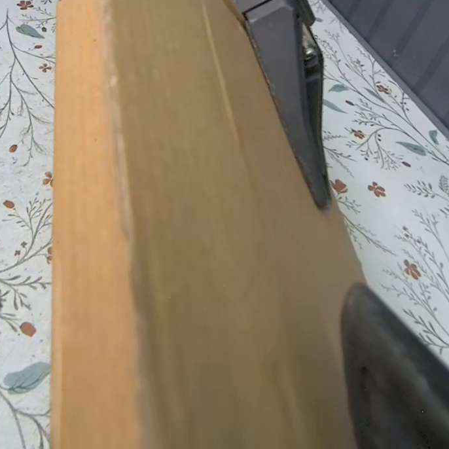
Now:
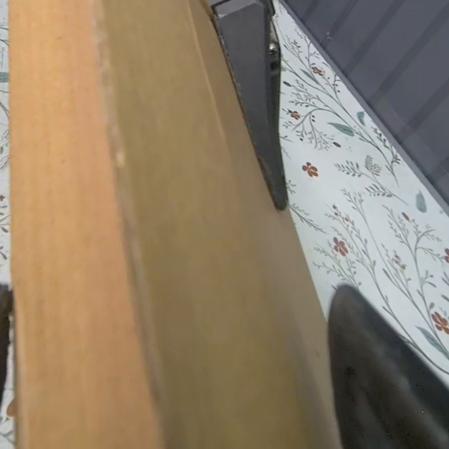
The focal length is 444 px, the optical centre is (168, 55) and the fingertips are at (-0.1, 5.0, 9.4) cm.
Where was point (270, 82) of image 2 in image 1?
[308, 85]
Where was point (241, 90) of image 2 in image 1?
[275, 90]
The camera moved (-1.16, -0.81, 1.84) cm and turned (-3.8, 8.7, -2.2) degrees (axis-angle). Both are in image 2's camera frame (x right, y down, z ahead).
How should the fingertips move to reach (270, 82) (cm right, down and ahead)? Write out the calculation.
Match in image 1: (308, 85)
Lens distortion: small
Corrected for the turn = (308, 85) rotated by (3.8, -8.7, 2.2) degrees = (236, 59)
Shift in x = 236 - 270 = -34 px
Pixels from centre = 236 - 168 = 68 px
Depth = (focal length * move right - pixels from centre * move ahead) / shift = (444 * (-1.16) - 68 * 1.84) / (-34) = (-515.04 - 125.12) / (-34) = -640.16 / (-34) = 18.8 cm
Right of the camera = (x - centre x) * depth / focal length = (270 - 168) * 18.8 / 444 = 4.3 cm
Down from the camera = (y - centre y) * depth / focal length = (82 - 55) * 18.8 / 444 = 1.1 cm
From the fingertips = (right, down, depth) - fingertips = (4.3, 1.1, 18.8) - (-0.1, 5.0, 9.4) = (4.4, -3.9, 9.4) cm
Between the fingers? no
